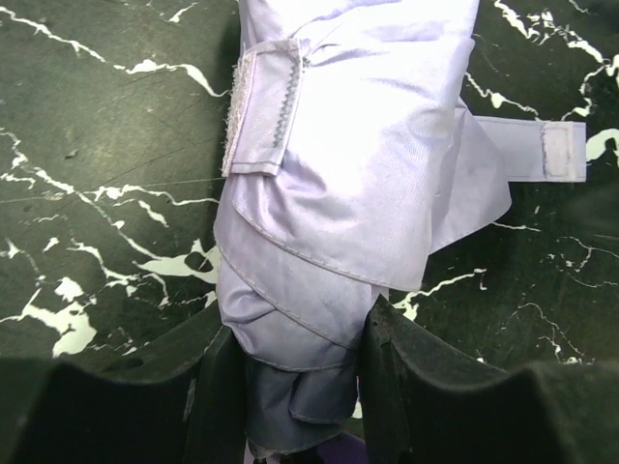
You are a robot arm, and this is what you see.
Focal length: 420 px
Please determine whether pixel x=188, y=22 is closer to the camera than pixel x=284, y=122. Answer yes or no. no
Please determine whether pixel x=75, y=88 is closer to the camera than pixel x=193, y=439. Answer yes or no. no
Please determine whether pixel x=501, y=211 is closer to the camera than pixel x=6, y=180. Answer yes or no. no
